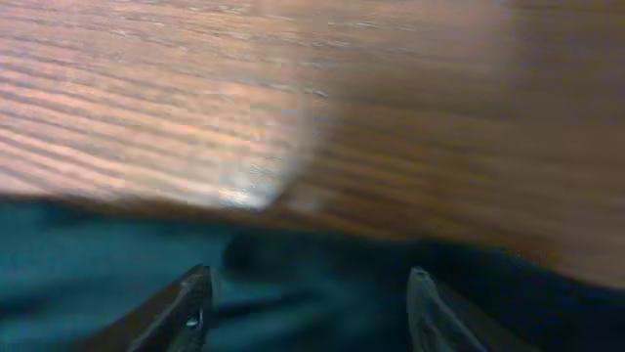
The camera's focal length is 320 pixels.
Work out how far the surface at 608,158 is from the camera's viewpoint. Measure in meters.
Approx. 0.092 meters.
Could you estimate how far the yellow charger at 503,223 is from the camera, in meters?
Not in the image.
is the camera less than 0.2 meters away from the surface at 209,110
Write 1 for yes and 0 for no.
1
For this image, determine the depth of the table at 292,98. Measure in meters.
Approx. 0.111 meters.
